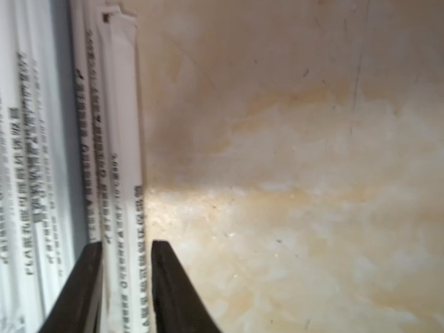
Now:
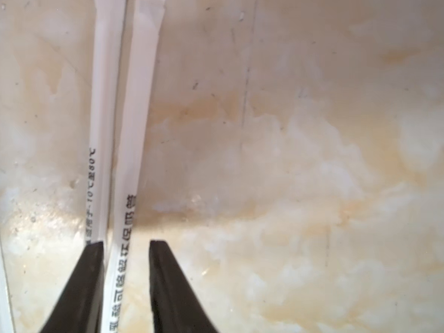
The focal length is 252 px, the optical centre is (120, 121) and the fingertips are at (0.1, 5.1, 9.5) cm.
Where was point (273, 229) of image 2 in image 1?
[384, 212]
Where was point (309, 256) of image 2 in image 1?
[425, 242]
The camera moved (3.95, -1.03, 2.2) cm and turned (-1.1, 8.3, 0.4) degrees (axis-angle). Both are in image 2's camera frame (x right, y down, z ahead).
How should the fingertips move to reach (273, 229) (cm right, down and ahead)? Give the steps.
Match in image 1: (384, 212)
Lens distortion: small
With the camera's turn undone = (384, 212) rotated by (1.1, -8.3, -0.4) degrees = (316, 194)
Disparity in x = 316 - 273 = 43 px
Pixels from centre = 316 - 120 = 196 px
Depth = (focal length * move right - pixels from centre * move ahead) / disparity = (252 * 3.95 - 196 * 2.2) / 43 = (995.4 - 431.2) / 43 = 564.2 / 43 = 13.1 cm
Right of the camera ~ 8.0 cm
Down from the camera ~ 5.2 cm
Offset = (right, down, depth) - fingertips = (8.0, 5.2, 13.1) - (0.1, 5.1, 9.5) = (7.9, 0.1, 3.6) cm
If I closed now, would that point be between the fingertips? no
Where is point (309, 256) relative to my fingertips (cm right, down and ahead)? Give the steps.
Match in image 1: (425, 242)
Lens distortion: small
With the camera's turn undone = (425, 242) rotated by (1.1, -8.3, -0.4) degrees = (347, 218)
Disparity in x = 347 - 309 = 38 px
Pixels from centre = 347 - 120 = 227 px
Depth = (focal length * move right - pixels from centre * move ahead) / disparity = (252 * 3.95 - 227 * 2.2) / 38 = (995.4 - 499.4) / 38 = 496 / 38 = 13.1 cm
Right of the camera ~ 9.9 cm
Down from the camera ~ 6.5 cm
Offset = (right, down, depth) - fingertips = (9.9, 6.5, 13.1) - (0.1, 5.1, 9.5) = (9.8, 1.4, 3.6) cm
If I closed now, would that point be between the fingertips? no
